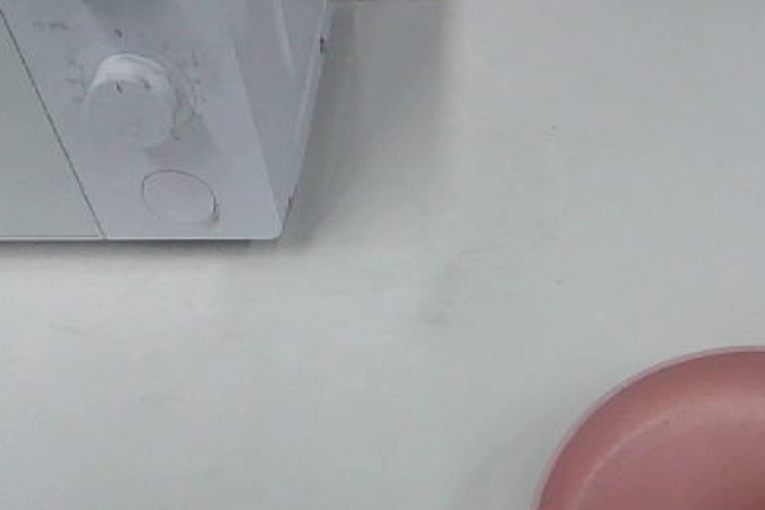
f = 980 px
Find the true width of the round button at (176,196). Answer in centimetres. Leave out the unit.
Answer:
3.5
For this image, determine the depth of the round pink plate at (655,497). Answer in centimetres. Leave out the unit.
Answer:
42.0
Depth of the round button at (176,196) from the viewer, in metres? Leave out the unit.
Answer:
0.485
